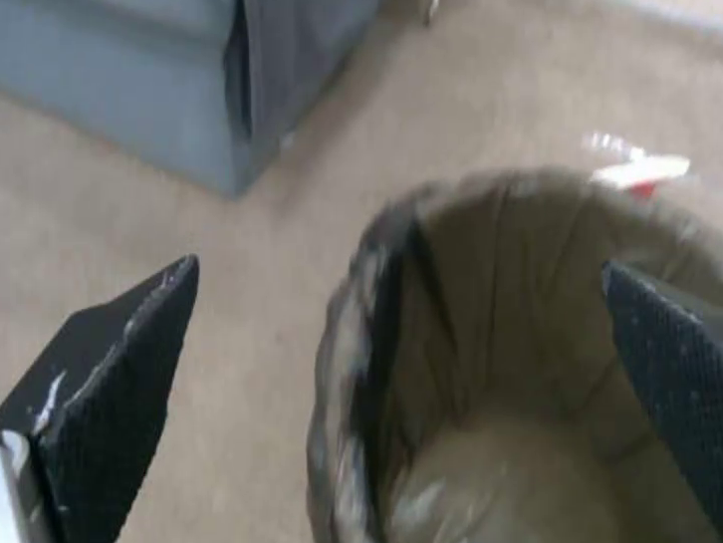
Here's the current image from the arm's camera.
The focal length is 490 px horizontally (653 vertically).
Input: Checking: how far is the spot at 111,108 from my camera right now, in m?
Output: 0.595 m
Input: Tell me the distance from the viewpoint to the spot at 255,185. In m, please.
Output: 0.628 m
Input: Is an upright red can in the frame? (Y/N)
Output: N
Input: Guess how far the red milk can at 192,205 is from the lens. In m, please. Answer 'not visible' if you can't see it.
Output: not visible
